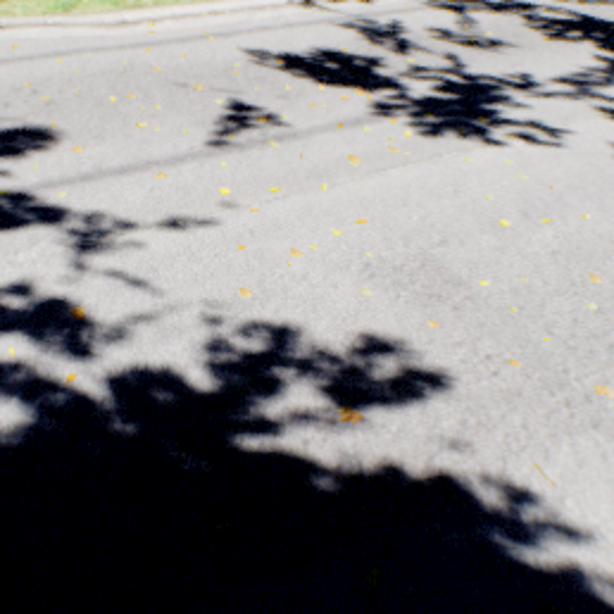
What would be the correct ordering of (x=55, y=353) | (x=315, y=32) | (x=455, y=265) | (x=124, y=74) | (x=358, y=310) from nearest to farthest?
(x=55, y=353) → (x=358, y=310) → (x=455, y=265) → (x=124, y=74) → (x=315, y=32)

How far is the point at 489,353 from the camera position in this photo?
5.54 m

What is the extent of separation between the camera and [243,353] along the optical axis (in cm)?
509

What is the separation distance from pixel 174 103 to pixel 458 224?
321 cm

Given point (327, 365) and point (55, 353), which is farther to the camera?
point (327, 365)

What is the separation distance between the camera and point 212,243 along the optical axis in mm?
5980

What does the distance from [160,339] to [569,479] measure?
262 centimetres

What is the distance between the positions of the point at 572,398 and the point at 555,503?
3.04ft

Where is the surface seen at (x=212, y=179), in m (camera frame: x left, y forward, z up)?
(0.87, 6.74, 1.16)

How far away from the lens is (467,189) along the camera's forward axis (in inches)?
288

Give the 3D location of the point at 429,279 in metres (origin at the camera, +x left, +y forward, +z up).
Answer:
(-0.90, 6.10, 0.23)

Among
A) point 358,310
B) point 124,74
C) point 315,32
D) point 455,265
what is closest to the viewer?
point 358,310

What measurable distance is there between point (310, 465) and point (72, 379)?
1542mm

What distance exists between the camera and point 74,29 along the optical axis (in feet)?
29.6

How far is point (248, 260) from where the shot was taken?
19.3ft

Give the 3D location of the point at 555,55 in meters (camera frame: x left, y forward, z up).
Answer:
(-3.22, 10.55, 3.37)

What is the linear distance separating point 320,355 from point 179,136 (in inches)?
125

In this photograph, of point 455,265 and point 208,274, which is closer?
point 208,274

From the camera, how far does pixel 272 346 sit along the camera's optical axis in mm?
5194

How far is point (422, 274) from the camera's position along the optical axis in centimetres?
613

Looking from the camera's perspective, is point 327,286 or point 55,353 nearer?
point 55,353

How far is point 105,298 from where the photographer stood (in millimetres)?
5257

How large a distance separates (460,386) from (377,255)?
144cm
